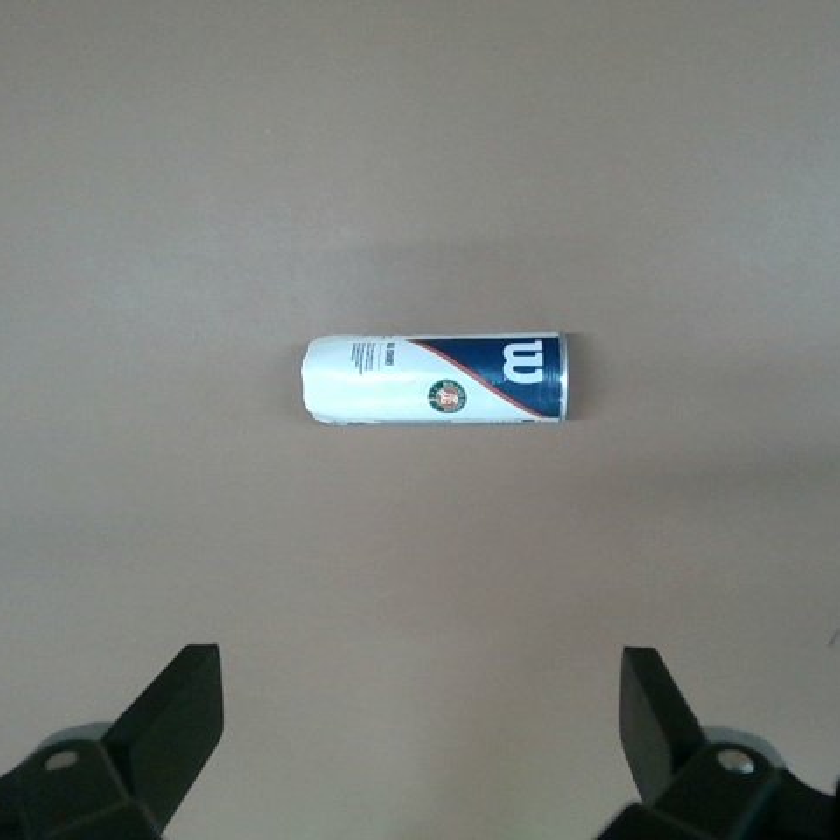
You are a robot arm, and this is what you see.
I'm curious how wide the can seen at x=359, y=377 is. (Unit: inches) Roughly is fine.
3 in
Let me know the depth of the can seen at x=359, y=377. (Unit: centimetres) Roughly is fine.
53 cm
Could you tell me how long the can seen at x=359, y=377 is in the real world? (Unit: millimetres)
208 mm
